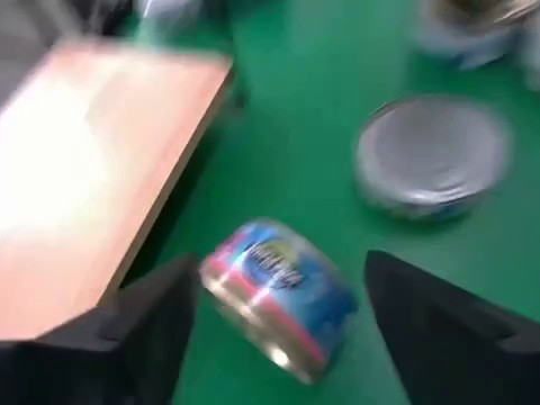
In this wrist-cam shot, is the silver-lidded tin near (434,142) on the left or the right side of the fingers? Right
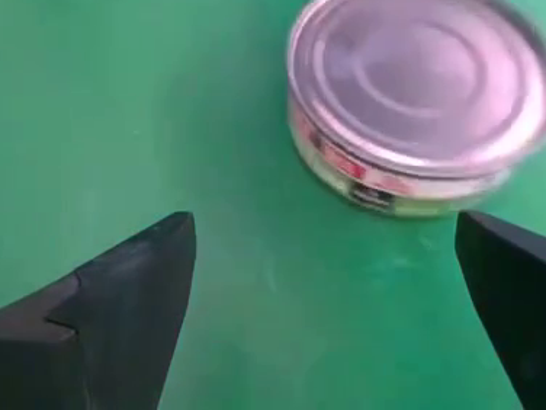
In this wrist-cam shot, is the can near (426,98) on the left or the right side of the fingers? Right
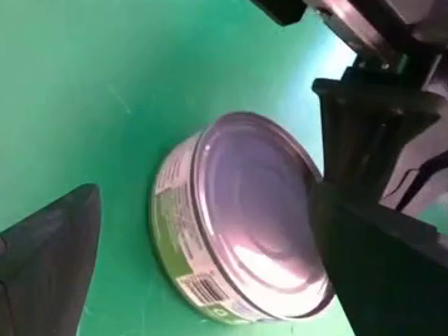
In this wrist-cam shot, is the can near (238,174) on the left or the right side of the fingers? Right
